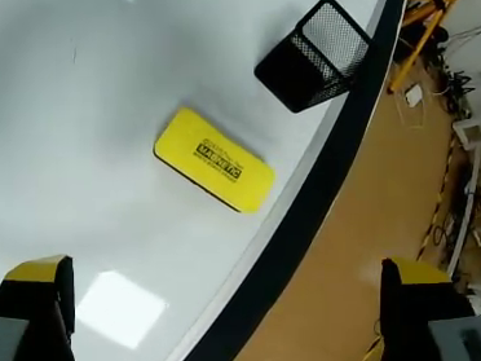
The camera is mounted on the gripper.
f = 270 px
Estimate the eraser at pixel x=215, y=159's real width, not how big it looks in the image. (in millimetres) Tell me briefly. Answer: Edge to edge, the eraser at pixel x=215, y=159 spans 51 millimetres.
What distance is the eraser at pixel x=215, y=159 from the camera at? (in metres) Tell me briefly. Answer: In camera coordinates, the eraser at pixel x=215, y=159 has a depth of 0.241 metres.
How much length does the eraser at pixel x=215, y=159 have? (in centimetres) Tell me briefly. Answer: A ruler laid along the eraser at pixel x=215, y=159 would read about 11.3 centimetres.
